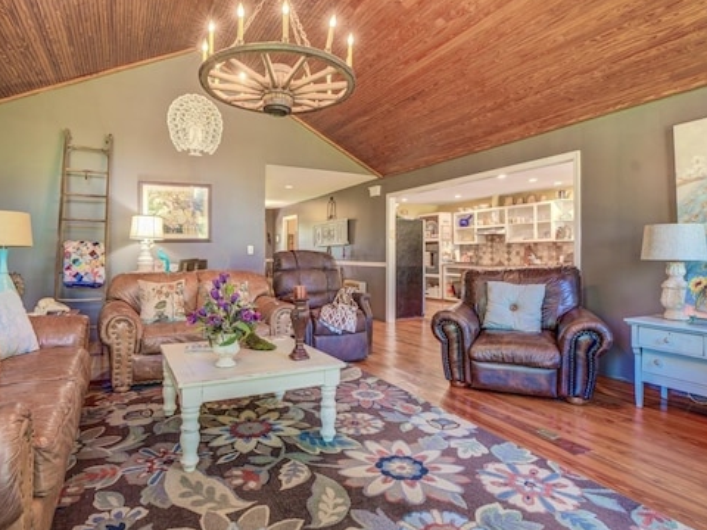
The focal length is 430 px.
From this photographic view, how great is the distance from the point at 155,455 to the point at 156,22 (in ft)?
13.4

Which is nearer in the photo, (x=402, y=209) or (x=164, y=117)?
(x=164, y=117)

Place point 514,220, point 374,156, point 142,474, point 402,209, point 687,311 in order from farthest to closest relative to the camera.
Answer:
point 402,209 > point 514,220 > point 374,156 > point 687,311 > point 142,474

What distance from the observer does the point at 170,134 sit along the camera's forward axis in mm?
5297

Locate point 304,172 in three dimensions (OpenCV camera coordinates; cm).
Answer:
(-77, -142, 660)

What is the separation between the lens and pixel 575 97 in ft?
12.6

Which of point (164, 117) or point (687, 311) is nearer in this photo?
point (687, 311)

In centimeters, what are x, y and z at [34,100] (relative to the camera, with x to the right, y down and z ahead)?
(-363, -186, 474)

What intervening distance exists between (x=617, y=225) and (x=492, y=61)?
1796 millimetres

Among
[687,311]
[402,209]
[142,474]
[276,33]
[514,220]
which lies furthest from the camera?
[402,209]

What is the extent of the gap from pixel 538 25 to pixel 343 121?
2.93 meters

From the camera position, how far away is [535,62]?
3602mm

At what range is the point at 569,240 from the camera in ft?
24.9

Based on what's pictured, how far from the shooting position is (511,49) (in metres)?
3.55

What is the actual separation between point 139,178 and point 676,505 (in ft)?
18.4

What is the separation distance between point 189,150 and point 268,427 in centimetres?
402

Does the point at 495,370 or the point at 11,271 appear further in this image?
the point at 11,271

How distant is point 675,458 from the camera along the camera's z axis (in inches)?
92.0

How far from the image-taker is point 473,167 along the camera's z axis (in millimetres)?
5274

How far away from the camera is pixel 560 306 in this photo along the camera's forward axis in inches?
143

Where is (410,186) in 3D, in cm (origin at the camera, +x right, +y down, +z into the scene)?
(82, -116, 635)

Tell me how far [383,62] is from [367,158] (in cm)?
228

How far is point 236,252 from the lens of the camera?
5732mm
